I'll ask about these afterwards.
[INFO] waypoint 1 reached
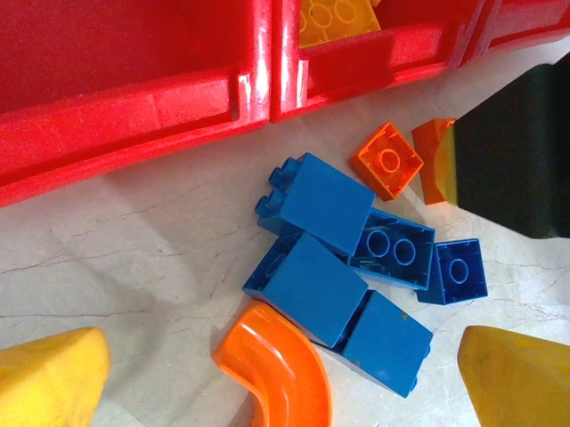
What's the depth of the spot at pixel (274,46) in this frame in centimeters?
12.5 centimeters

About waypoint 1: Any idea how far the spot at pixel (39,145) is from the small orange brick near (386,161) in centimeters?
15.9 centimeters

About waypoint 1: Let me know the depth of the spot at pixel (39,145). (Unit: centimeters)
10.7 centimeters

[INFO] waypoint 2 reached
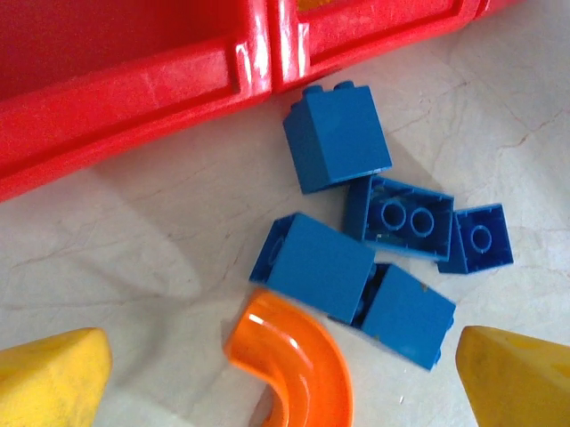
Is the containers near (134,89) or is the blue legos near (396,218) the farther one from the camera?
the blue legos

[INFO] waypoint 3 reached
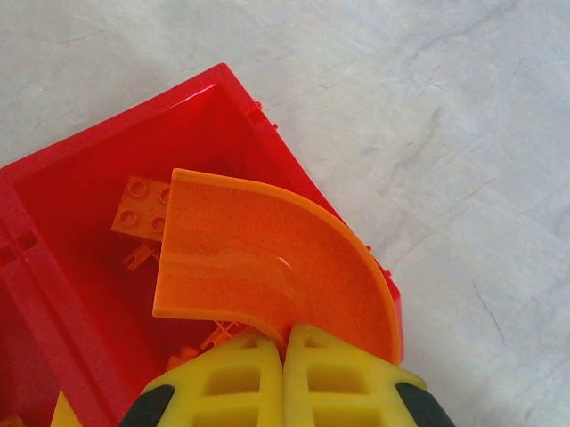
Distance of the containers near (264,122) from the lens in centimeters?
16.8 centimeters

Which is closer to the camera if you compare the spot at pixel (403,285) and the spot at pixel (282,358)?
the spot at pixel (282,358)

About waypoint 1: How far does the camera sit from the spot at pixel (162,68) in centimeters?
16.3 centimeters

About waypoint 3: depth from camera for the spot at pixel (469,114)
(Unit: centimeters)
28.1 centimeters

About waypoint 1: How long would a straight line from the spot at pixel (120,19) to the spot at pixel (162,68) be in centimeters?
2.9 centimeters

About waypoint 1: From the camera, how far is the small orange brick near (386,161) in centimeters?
19.3 centimeters

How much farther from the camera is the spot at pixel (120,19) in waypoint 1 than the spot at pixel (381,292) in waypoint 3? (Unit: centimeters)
6.6 centimeters

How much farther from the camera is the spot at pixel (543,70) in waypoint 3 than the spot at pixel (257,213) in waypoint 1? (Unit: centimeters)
13.2 centimeters

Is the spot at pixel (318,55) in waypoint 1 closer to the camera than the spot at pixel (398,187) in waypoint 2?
yes

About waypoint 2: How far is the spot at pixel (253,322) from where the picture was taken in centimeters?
14.8 centimeters

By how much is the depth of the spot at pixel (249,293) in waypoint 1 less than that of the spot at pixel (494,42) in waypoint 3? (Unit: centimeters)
14.9 centimeters

